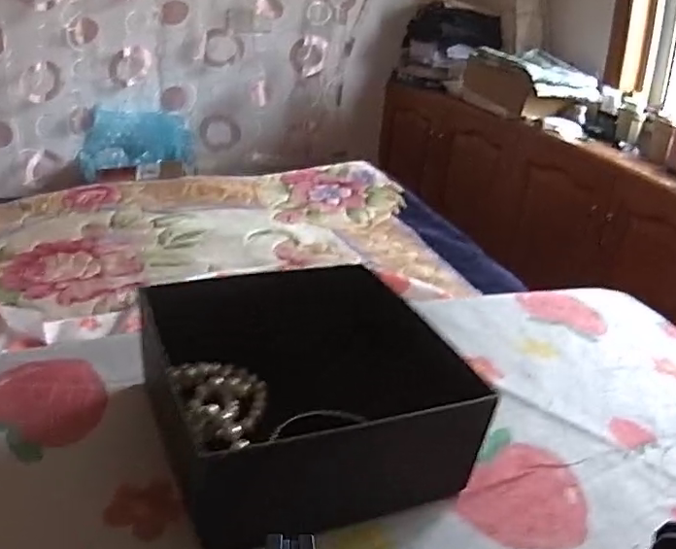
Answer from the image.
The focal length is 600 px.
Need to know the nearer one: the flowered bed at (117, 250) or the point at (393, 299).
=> The point at (393, 299).
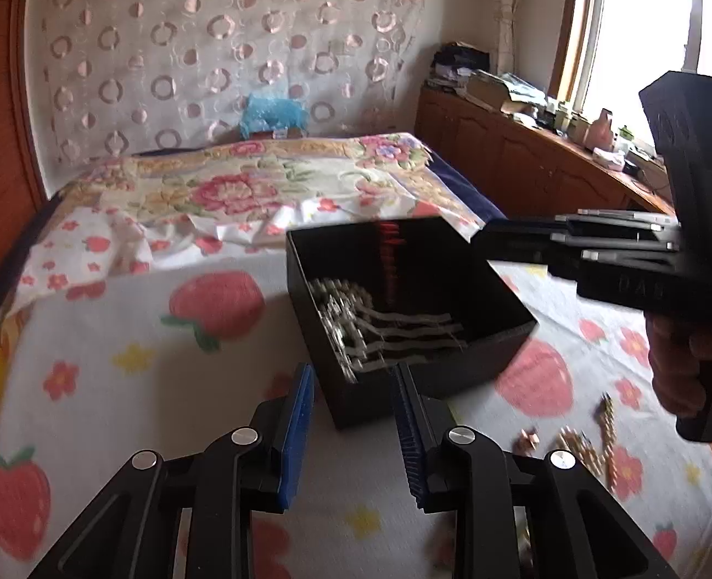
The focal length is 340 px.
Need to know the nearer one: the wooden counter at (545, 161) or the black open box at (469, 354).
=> The black open box.
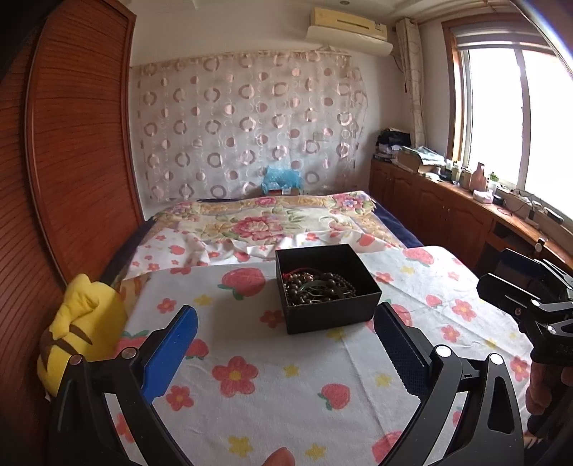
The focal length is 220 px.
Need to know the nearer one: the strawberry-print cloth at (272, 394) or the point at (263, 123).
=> The strawberry-print cloth at (272, 394).
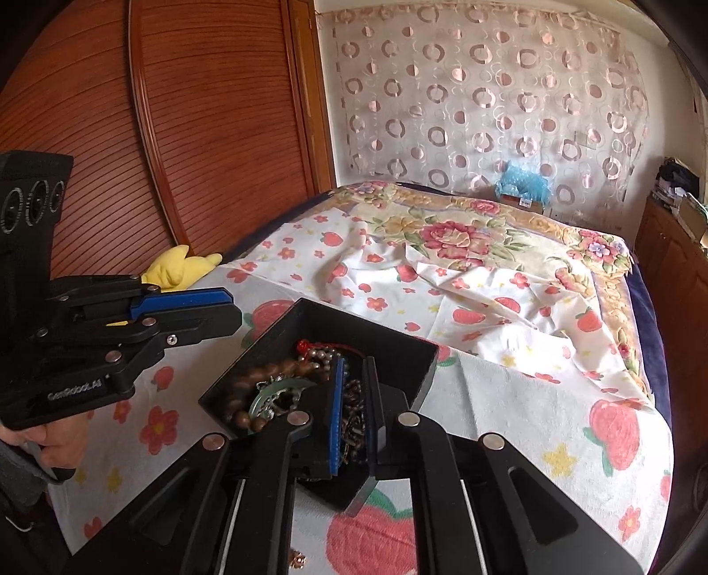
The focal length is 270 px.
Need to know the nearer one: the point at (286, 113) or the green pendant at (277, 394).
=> The green pendant at (277, 394).
